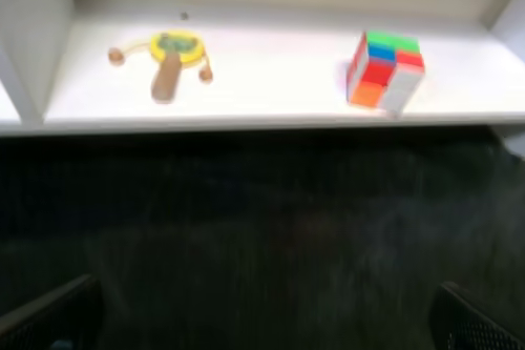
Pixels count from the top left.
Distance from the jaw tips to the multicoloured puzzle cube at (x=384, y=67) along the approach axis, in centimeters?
21.4 centimeters.
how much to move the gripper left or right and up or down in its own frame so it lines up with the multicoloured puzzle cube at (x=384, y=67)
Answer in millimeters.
90 millimeters to the right; 22 millimeters up.
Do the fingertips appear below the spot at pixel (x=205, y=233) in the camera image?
Yes.
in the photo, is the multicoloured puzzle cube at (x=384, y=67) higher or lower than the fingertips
Higher.
